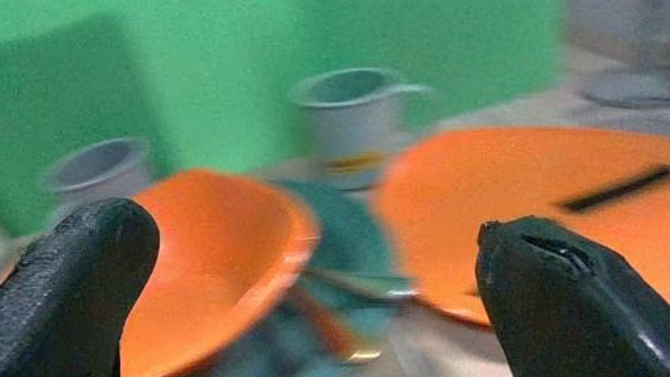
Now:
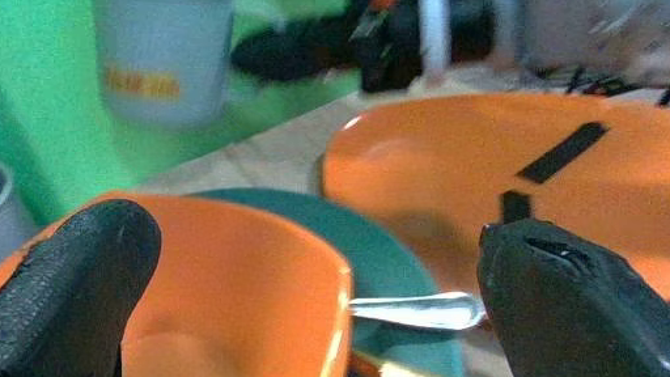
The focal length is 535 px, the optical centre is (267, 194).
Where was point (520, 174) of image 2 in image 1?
[558, 203]
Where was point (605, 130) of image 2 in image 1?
[668, 172]
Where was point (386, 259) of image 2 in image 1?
[368, 246]
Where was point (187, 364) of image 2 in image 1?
[208, 297]
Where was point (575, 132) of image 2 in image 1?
[634, 172]
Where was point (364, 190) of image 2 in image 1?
[404, 199]
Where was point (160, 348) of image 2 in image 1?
[197, 284]
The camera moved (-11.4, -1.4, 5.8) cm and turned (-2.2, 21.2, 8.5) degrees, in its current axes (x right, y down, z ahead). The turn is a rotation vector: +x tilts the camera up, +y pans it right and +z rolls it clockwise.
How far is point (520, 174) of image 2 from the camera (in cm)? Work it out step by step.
Match in image 1: (558, 203)
Lens distortion: small
Corrected for the turn = (558, 203) rotated by (2.2, -21.2, -8.5) degrees = (334, 158)
Disparity in x = 334 − 520 = -186 px
Pixels from centre = 334 − 267 = 67 px
Depth = (focal length × move right − pixels from centre × move ahead) ÷ disparity = (535 × (-11.4) − 67 × 5.8) ÷ (-186) = (-6099 − 388.6) ÷ (-186) = -6487.6 ÷ (-186) = 34.9 cm
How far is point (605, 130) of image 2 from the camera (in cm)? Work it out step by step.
Match in image 1: (668, 172)
Lens distortion: small
Corrected for the turn = (668, 172) rotated by (2.2, -21.2, -8.5) degrees = (411, 120)
Disparity in x = 411 − 605 = -194 px
Pixels from centre = 411 − 267 = 144 px
Depth = (focal length × move right − pixels from centre × move ahead) ÷ disparity = (535 × (-11.4) − 144 × 5.8) ÷ (-194) = (-6099 − 835.2) ÷ (-194) = -6934.2 ÷ (-194) = 35.7 cm
